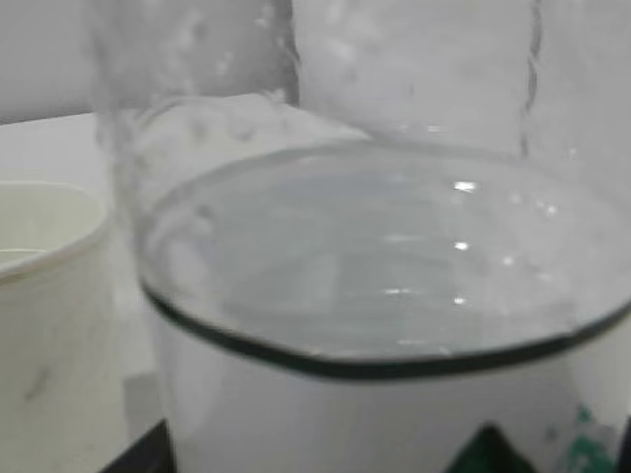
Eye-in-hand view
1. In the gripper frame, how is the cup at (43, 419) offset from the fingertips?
106 mm left / 49 mm down / 75 mm forward
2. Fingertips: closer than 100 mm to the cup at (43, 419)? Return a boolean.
false
